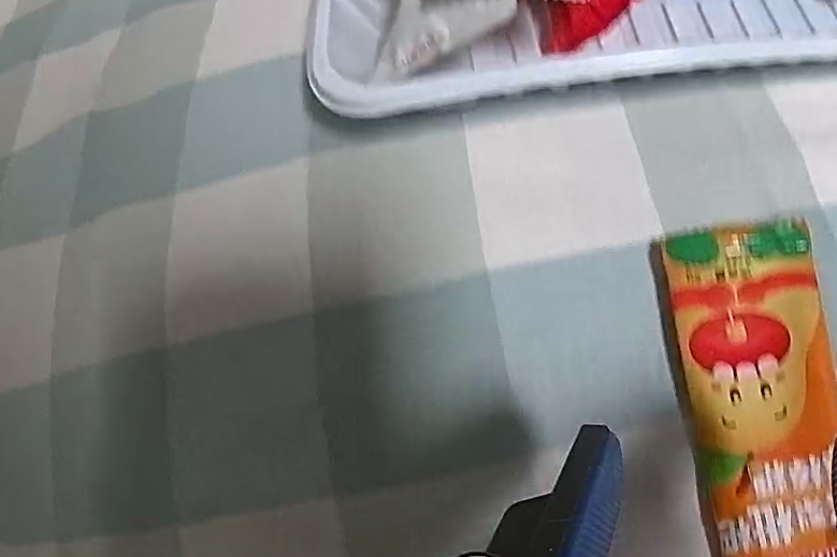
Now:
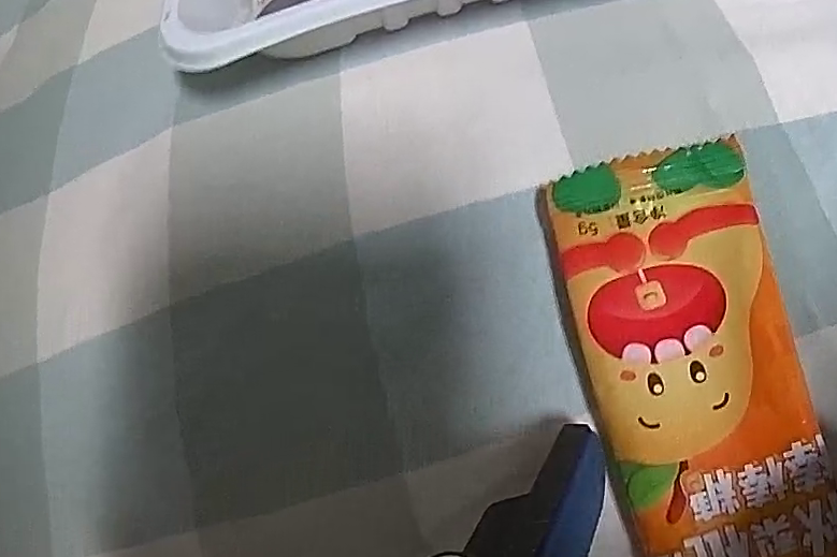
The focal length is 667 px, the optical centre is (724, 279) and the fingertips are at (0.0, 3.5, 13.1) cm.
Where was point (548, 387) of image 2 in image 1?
[651, 394]
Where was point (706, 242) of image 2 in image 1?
[779, 296]
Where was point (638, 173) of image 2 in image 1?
[732, 240]
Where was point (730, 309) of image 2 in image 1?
[792, 346]
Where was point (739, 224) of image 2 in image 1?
[803, 286]
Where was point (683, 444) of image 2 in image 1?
[752, 440]
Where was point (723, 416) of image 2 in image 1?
[782, 423]
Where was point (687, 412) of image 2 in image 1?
[756, 418]
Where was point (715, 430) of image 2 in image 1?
[775, 432]
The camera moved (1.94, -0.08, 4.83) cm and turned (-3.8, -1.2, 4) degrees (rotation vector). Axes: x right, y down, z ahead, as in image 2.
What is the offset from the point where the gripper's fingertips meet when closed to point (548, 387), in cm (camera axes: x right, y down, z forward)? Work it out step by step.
Match in image 1: (651, 394)
Lens distortion: small
With the camera's turn undone = (651, 394) rotated by (3.8, 1.2, -4) degrees = (672, 353)
Parallax in x = 672 - 548 = 124 px
Pixels from centre = 672 - 724 = -52 px
Depth = (focal length * move right - pixels from centre * move ahead) / parallax = (667 * 1.94 - (-52) * 4.83) / 124 = (1293.98 - (-251.16)) / 124 = 1545.14 / 124 = 12.5 cm
Right of the camera ≈ -3.4 cm
Down from the camera ≈ 2.1 cm
From the fingertips = (right, down, depth) - fingertips = (-3.4, 2.1, 12.5) - (0.0, 3.5, 13.1) = (-3.4, -1.4, -0.6) cm
Would the fingertips close on that exact spot? maybe
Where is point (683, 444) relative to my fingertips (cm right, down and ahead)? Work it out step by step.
Match in image 1: (752, 440)
Lens distortion: small
With the camera's turn undone = (752, 440) rotated by (3.8, 1.2, -4) degrees = (775, 391)
Parallax in x = 775 - 683 = 92 px
Pixels from centre = 775 - 724 = 51 px
Depth = (focal length * move right - pixels from centre * move ahead) / parallax = (667 * 1.94 - 51 * 4.83) / 92 = (1293.98 - 246.33) / 92 = 1047.65 / 92 = 11.4 cm
Right of the camera = (x - centre x) * depth / focal length = (683 - 724) * 11.4 / 667 = -0.7 cm
Down from the camera = (y - centre y) * depth / focal length = (444 - 279) * 11.4 / 667 = 2.8 cm
From the fingertips = (right, down, depth) - fingertips = (-0.7, 2.8, 11.4) - (0.0, 3.5, 13.1) = (-0.7, -0.7, -1.7) cm
Would the fingertips close on that exact spot? maybe
